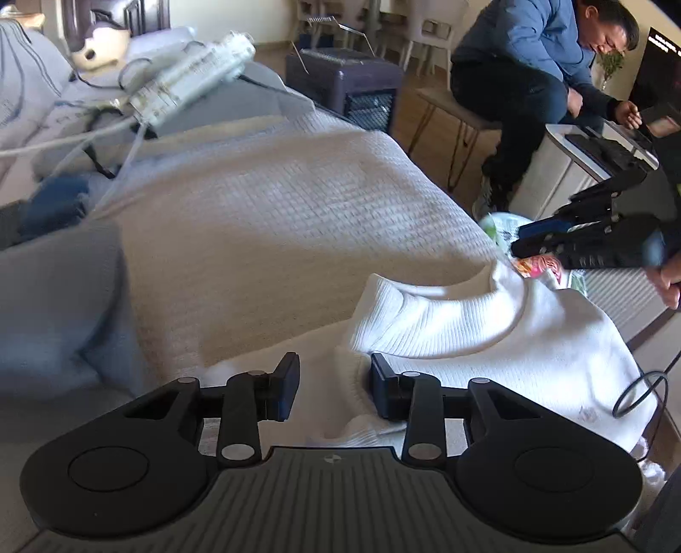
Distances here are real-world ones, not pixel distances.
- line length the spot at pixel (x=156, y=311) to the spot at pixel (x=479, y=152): 111.6 centimeters
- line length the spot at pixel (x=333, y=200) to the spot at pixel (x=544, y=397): 23.9 centimeters
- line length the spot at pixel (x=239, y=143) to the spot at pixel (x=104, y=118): 19.2 centimeters
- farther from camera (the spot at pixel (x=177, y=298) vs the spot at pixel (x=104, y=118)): The spot at pixel (x=104, y=118)
